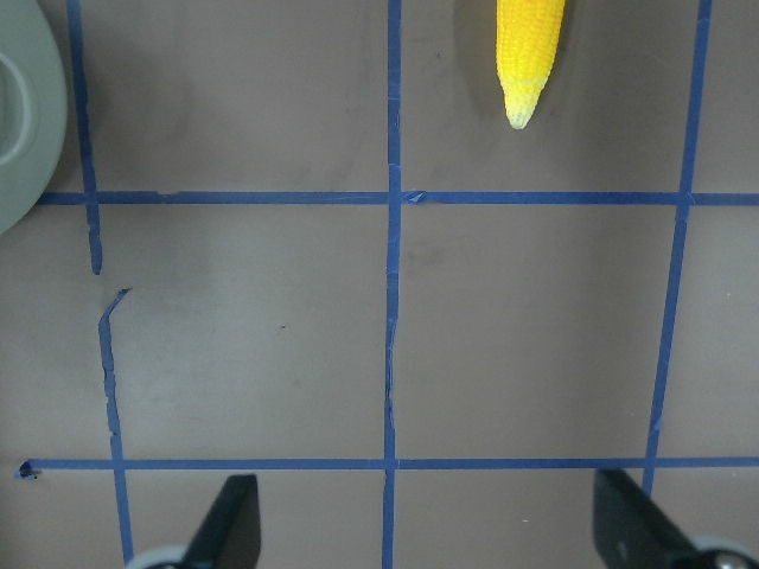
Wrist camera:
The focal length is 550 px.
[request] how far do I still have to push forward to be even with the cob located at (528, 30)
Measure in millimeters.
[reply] 240
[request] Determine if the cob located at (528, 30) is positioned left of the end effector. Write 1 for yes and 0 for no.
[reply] 0
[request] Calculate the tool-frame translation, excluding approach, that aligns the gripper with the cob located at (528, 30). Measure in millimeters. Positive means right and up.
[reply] 86, 210
